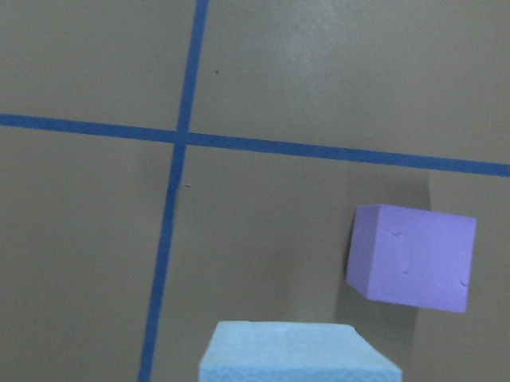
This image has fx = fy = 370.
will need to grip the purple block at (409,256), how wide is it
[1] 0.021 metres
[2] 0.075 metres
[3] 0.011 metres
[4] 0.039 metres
[2]
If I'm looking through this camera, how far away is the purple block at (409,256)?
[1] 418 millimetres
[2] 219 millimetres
[2]
